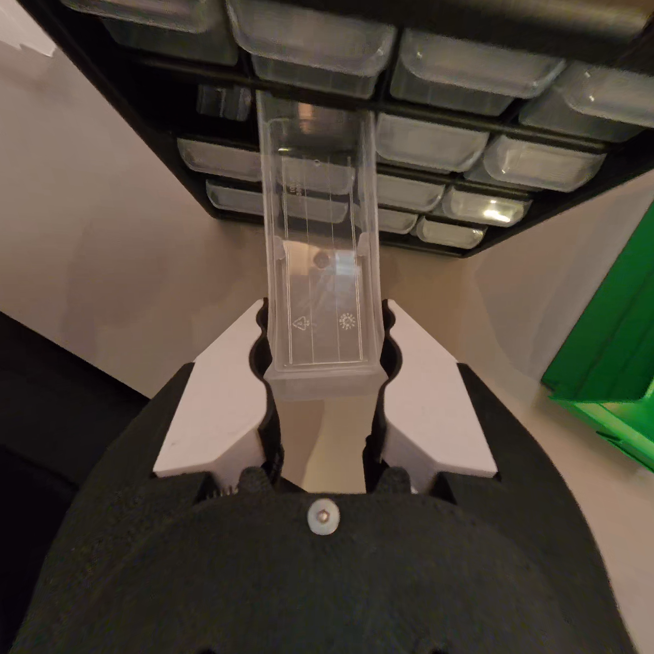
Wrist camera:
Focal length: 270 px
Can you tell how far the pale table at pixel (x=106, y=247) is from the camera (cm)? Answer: Close to 27.3 centimetres.
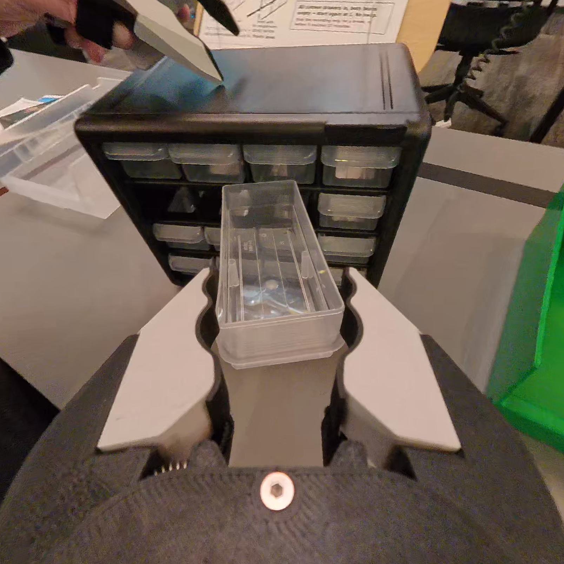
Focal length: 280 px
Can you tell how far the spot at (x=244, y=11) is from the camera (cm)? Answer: Close to 41.4 centimetres.
